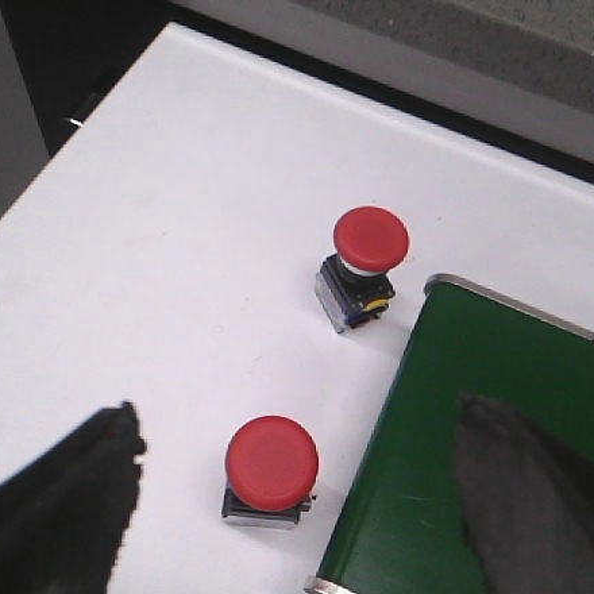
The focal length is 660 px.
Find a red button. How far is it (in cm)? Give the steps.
Pixel: (272, 458)
Edges: (272, 416), (272, 510)
Size in the image = 510 − 416 = 94 px
True size ≈ 3.7 cm
Depth = focal length × true size ÷ size in the image = 660 × 3.7 ÷ 94 = 26.0 cm
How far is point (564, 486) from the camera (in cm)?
8.8
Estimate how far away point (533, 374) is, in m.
0.307
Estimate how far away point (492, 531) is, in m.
0.103
